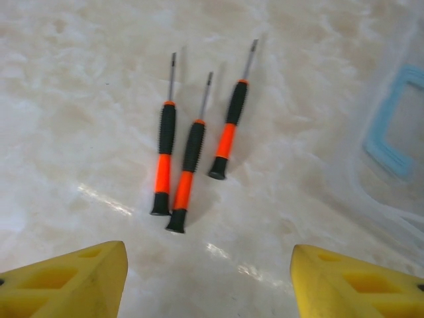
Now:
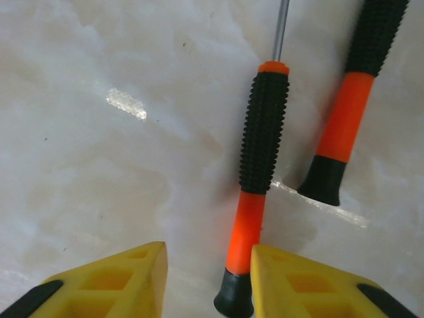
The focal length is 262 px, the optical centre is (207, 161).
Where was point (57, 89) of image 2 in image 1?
[101, 125]
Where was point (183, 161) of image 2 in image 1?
[155, 159]
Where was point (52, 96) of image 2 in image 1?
[98, 127]
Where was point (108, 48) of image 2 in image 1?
[125, 110]
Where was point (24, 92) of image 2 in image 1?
[86, 125]
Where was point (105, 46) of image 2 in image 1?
[124, 109]
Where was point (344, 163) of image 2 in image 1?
[226, 159]
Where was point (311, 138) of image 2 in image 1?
[214, 152]
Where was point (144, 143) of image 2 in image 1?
[137, 150]
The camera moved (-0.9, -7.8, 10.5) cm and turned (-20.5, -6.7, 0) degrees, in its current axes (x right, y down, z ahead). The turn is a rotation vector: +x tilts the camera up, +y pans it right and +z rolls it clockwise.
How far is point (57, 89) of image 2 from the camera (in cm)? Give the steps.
Match in image 1: (101, 125)
Lens distortion: small
Corrected for the turn = (101, 125) rotated by (20.5, 6.7, 0) degrees = (125, 24)
Parallax in x = 125 - 57 = 68 px
Pixels from centre = 125 - 207 = -82 px
Depth = (focal length * move right - pixels from centre * move ahead) / parallax = (262 * (-0.9) - (-82) * 10.5) / 68 = (-235.8 - (-861)) / 68 = 625.2 / 68 = 9.2 cm
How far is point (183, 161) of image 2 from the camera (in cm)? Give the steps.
Match in image 1: (155, 159)
Lens distortion: small
Corrected for the turn = (155, 159) rotated by (20.5, 6.7, 0) degrees = (184, 62)
Parallax in y = 62 - 161 = -99 px
Pixels from centre = 62 - 161 = -99 px
Depth = (focal length * move down - pixels from centre * move ahead) / parallax = (262 * (-7.8) - (-99) * 10.5) / (-99) = (-2043.6 - (-1039.5)) / (-99) = -1004.1 / (-99) = 10.1 cm
